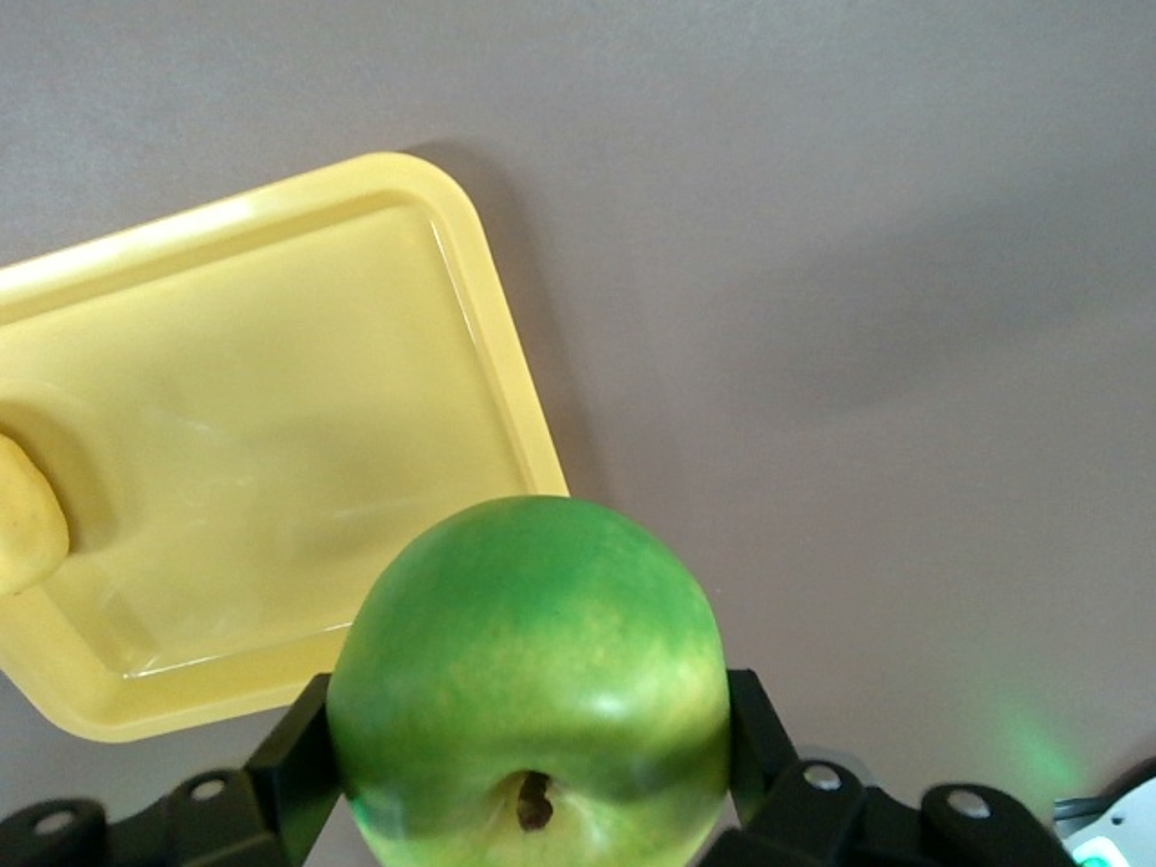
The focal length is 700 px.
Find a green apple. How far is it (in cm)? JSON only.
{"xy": [530, 690], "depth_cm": 11.6}
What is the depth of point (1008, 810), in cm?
9.7
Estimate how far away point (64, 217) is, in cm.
30.5
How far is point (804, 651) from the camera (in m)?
0.436
